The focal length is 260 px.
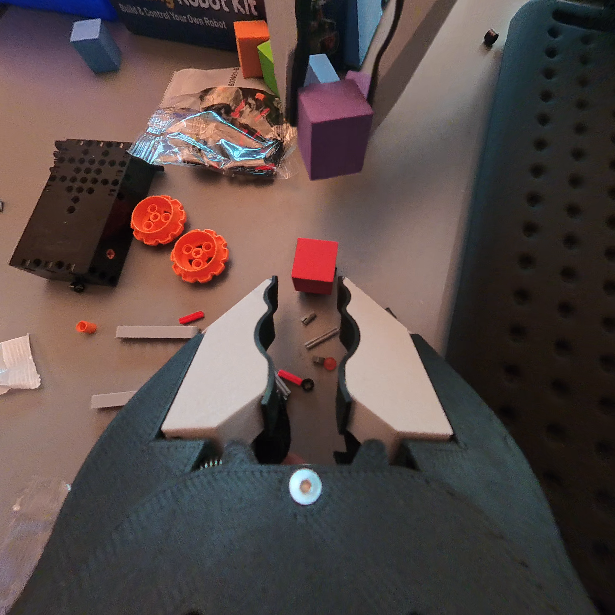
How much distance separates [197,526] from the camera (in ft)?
0.145

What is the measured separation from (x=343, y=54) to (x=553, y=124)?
0.166m

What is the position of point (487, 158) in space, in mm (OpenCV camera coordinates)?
(126, -105, 181)

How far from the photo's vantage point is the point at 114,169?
184 mm

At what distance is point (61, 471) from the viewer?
0.156m

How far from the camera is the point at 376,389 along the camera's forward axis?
0.073 metres

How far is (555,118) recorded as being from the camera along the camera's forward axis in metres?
0.174

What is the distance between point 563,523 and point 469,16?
38.0 centimetres

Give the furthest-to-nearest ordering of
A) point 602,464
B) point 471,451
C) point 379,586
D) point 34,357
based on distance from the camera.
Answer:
point 34,357 > point 602,464 > point 471,451 > point 379,586

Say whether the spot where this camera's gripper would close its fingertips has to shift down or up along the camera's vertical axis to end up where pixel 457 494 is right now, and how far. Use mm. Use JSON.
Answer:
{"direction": "down", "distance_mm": 50}

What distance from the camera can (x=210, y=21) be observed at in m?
0.222

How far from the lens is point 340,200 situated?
0.635 feet

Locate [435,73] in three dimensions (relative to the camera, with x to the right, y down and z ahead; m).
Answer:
(0.109, -0.198, 0.219)

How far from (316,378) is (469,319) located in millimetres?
96

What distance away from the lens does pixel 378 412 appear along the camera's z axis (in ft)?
0.218

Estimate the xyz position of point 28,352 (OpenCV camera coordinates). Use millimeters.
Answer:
(-189, 31, 175)

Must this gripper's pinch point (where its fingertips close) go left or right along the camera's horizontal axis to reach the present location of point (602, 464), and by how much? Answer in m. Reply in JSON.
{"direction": "right", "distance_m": 0.139}

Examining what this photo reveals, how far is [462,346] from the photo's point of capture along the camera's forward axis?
0.482 ft

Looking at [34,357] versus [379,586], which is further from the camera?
[34,357]

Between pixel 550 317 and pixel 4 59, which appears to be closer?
pixel 550 317

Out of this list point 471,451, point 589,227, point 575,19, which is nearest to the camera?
point 471,451

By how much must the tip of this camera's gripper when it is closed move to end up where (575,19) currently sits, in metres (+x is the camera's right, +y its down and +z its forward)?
(0.206, -0.206, 0.047)

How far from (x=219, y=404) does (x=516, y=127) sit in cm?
24.4

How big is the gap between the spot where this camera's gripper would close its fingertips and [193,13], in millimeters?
264

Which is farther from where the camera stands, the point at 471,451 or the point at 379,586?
the point at 471,451

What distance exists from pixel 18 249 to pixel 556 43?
0.405m

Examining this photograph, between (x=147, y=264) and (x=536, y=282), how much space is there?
9.89 inches
